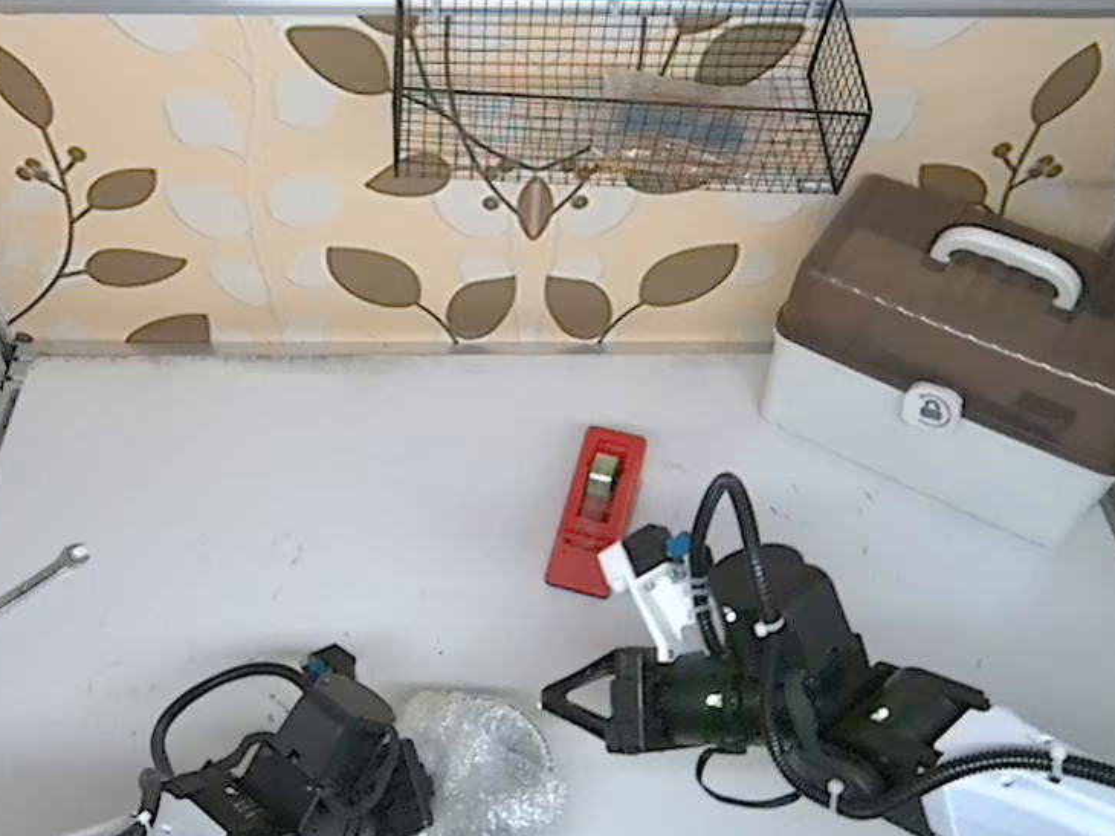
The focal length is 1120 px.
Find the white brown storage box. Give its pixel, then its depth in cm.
(1004, 376), 92.7 cm
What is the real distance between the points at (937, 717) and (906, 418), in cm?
46.4
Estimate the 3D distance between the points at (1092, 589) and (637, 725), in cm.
58.5
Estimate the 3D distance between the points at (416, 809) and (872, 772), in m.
0.32
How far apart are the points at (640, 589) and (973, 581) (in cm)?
46.5
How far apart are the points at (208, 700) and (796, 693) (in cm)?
43.5
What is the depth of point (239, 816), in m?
0.65
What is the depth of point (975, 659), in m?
0.98
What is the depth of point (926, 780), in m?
0.57
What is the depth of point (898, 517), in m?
1.08
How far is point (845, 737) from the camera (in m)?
0.61
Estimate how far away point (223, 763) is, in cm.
70.4
